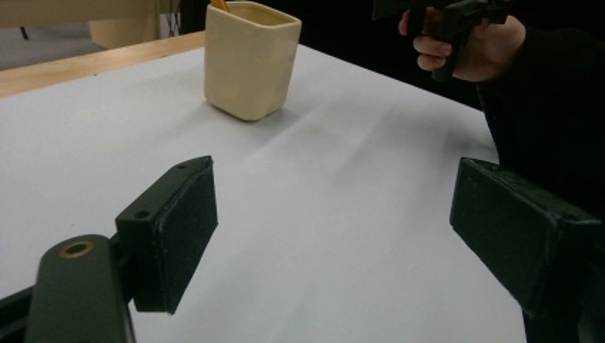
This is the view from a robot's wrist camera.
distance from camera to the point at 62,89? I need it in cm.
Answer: 34.0 cm
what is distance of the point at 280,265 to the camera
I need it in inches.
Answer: 8.9 in
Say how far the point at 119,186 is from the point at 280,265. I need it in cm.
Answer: 14.7 cm
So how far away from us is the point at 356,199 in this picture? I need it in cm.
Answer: 30.1 cm
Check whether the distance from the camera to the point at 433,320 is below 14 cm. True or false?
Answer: false
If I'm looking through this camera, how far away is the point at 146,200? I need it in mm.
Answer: 73 mm
